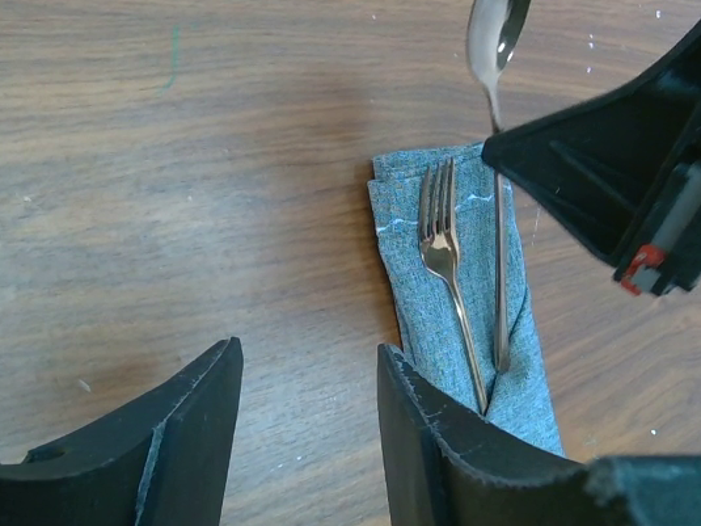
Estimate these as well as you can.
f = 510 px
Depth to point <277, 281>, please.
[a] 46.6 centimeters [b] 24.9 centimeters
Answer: b
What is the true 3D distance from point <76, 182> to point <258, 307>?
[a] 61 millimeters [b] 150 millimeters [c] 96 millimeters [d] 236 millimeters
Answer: c
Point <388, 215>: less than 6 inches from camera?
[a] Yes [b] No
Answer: b
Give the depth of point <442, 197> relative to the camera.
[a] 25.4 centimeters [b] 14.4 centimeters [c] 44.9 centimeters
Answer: a
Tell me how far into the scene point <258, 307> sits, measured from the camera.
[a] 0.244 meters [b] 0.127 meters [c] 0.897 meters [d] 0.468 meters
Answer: a
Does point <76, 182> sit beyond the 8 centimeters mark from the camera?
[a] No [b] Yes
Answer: b
